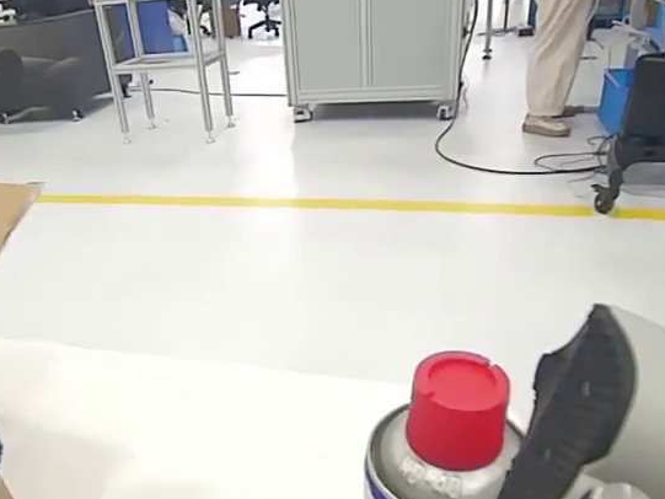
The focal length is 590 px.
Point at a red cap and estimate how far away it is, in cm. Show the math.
Location: (460, 392)
Edge pixels: (449, 470), (466, 353)
Size in the image = √((466 - 449)² + (470 - 353)²) = 118 px
Actual size ≈ 4.1 cm
Distance = focal length × actual size / size in the image = 590 × 4.1 / 118 = 20.5 cm
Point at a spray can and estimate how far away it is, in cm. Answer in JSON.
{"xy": [438, 460], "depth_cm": 20.4}
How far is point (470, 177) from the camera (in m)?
2.587
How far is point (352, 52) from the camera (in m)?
3.325
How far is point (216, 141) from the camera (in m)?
3.454
